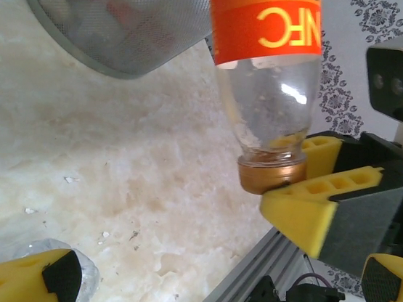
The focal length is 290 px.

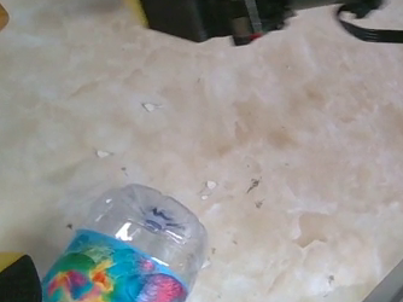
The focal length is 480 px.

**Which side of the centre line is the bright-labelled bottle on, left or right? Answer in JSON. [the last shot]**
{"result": "left"}

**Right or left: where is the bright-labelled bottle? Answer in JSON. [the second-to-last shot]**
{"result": "right"}

